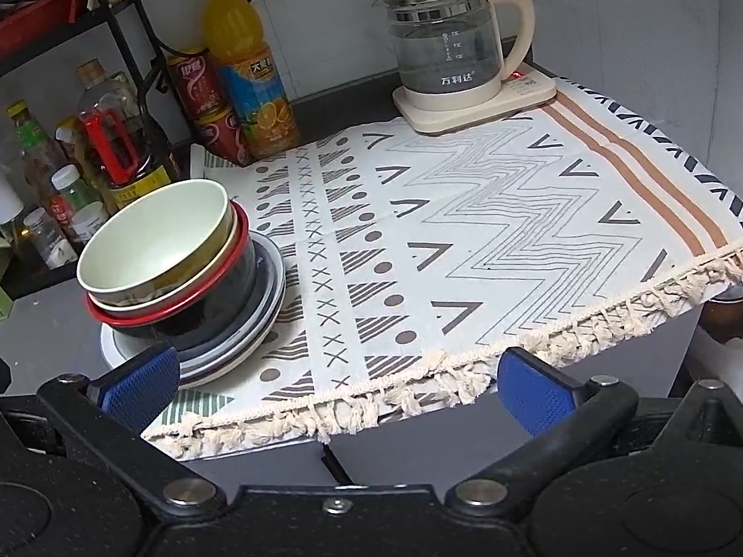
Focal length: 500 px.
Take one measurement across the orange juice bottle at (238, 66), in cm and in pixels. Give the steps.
Actual size ≈ 7.8 cm
Opposite edges: (219, 75), (270, 54)
Size in pixels = √((270 − 219)² + (75 − 54)²) = 55 px
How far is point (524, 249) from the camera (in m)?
0.45
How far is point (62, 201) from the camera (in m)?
0.64
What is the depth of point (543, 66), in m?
0.82
